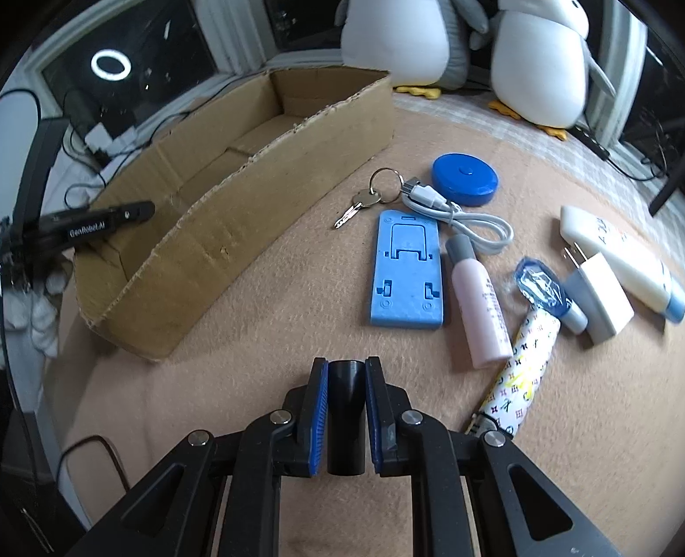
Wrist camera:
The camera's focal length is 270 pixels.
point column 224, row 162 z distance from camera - 23.9 centimeters
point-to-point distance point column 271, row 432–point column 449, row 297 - 11.1 centimeters
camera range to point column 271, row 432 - 6.6 centimeters
